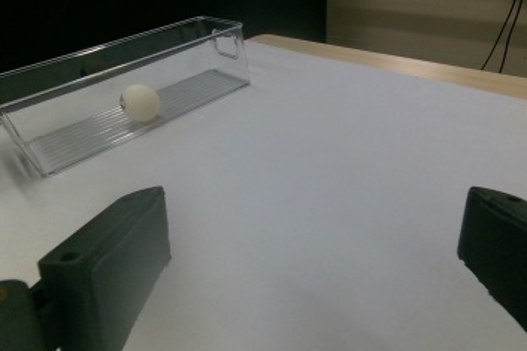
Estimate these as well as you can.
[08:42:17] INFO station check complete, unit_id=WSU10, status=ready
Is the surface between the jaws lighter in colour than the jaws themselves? Yes, it's much lighter.
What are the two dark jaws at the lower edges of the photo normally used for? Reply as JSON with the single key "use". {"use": "gripping and picking up objects"}
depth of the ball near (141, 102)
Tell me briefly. Close to 327 mm.
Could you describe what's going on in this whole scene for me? A clear plastic container with a white ball in it sits on a white surface, towards the upper left. Two dark gripper jaws reach in from the lower left and right, with open space between them. A strip of light wood runs along the far edge, and the area behind is mostly dark on the left.
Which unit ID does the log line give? The log line gives the unit ID as WSU10.
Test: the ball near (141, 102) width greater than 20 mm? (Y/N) Y
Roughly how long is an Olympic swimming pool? An Olympic swimming pool is 50 metres long.
